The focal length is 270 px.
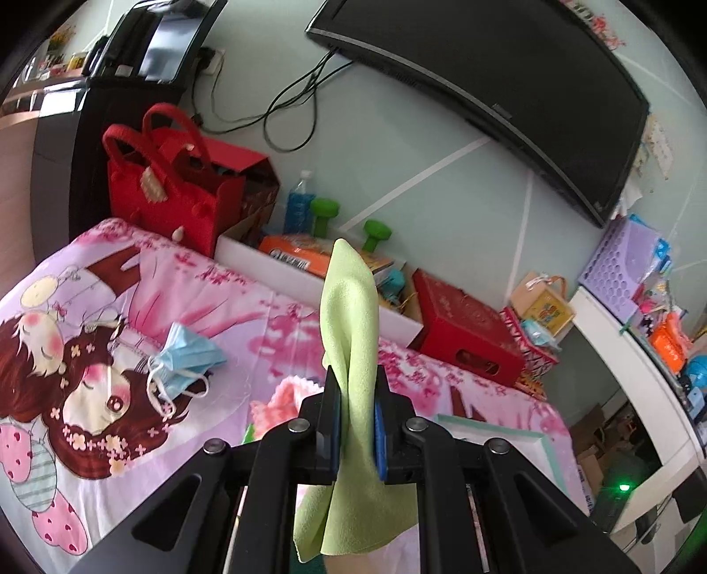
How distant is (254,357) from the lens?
1.042ft

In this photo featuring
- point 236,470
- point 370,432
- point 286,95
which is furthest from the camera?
point 286,95

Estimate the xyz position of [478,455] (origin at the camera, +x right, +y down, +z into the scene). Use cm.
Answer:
(3.8, 4.6, 6.6)

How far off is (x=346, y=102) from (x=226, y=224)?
0.44 metres

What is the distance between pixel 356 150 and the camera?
62.4 centimetres

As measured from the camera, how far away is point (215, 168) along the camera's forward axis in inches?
16.07

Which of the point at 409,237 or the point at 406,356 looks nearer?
the point at 406,356

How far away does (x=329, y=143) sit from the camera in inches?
24.23

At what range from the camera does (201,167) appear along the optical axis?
389 millimetres

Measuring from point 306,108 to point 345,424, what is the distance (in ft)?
2.41

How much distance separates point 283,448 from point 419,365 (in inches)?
16.70

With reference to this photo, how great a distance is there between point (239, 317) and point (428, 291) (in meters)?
0.46

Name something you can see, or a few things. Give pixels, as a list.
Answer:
- green cloth [351,336]

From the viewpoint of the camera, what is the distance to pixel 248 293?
408 mm

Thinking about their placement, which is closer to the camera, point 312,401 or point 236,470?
point 236,470

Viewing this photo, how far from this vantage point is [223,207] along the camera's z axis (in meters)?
0.41

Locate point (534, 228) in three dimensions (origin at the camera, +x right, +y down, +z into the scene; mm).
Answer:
(563, -235, 680)

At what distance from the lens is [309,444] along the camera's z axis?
0.07m
